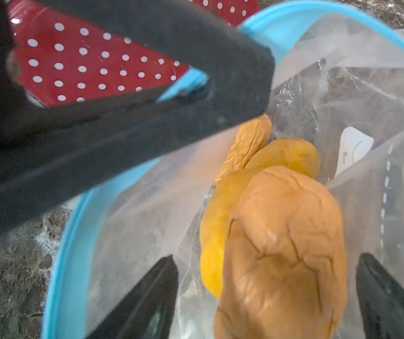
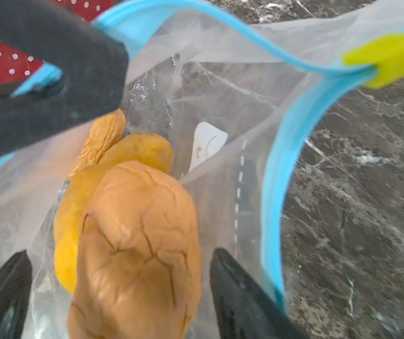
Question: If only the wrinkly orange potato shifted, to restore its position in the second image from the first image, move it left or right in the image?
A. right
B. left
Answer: B

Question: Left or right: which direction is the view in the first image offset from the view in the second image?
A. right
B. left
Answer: B

